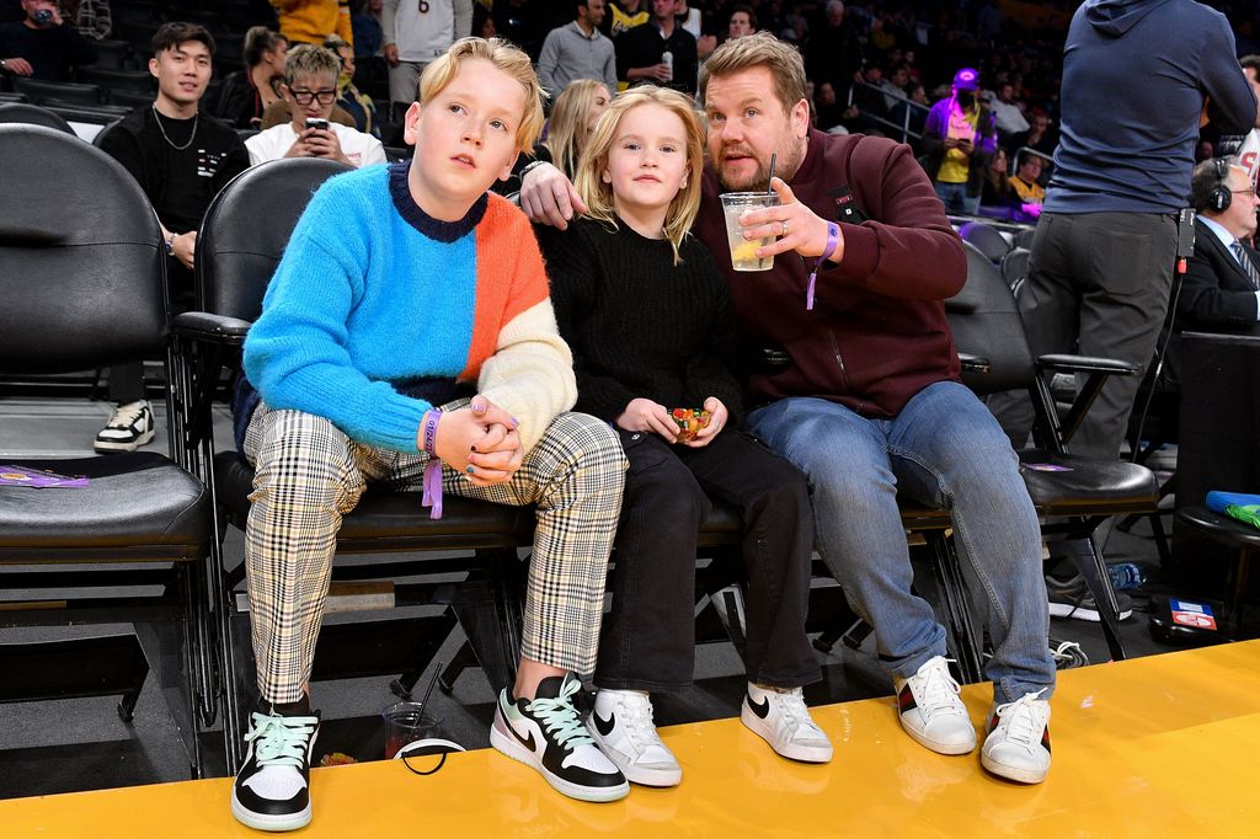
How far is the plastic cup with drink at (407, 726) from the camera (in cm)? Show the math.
Endpoints: (383, 730), (440, 730)
Real size: about 9.7 cm
Size in the image = 440 - 383 = 57 px
Focal length: about 1120 px
Depth = focal length * real size / size in the image = 1120 * 9.7 / 57 = 190.6 cm
